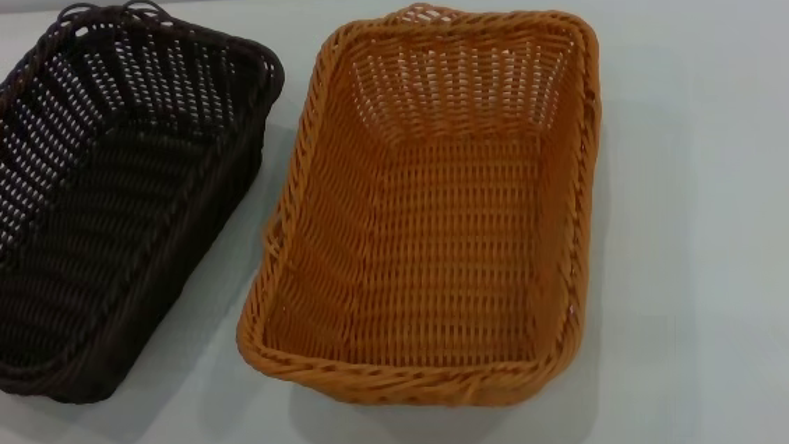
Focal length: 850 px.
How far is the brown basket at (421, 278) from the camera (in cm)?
52.5
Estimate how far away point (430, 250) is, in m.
0.58
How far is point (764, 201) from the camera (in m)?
0.57
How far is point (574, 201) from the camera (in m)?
0.49
